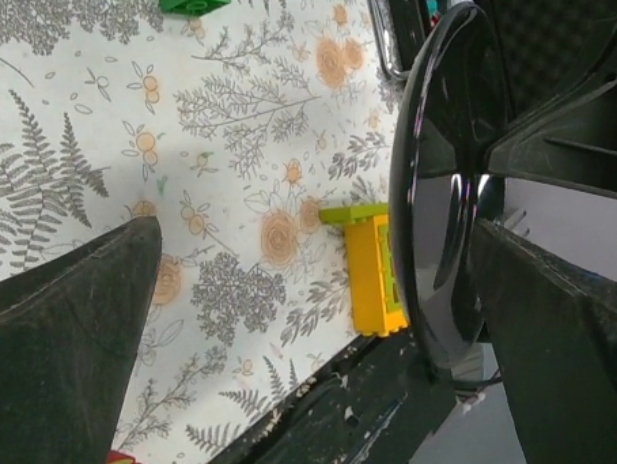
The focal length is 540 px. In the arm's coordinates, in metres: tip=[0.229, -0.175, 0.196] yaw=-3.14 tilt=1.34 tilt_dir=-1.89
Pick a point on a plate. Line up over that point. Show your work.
Plate: at (434, 203)
Going straight down, the gripper lands at: (22, 268)
Error right in the image ≈ 0.107 m
Error up in the image ≈ 0.030 m
Image right, in the arm's axes = (cos(yaw), sin(yaw)) = (cos(-3.14), sin(-3.14)) = (-1.000, -0.002)
Image up, in the arm's axes = (-sin(yaw), cos(yaw)) = (0.002, -1.000)
Move = error right · image right + error up · image up = 0.107 · (-1.000, -0.002) + 0.030 · (0.002, -1.000) = (-0.107, -0.030) m
New position = tip + move = (0.229, -0.175) + (-0.107, -0.030) = (0.122, -0.205) m
Distance to move = √((-0.107)² + (-0.030)²) = 0.111 m
Lined up before the move (within 0.02 m)? 0.111 ≥ 0.02, so no
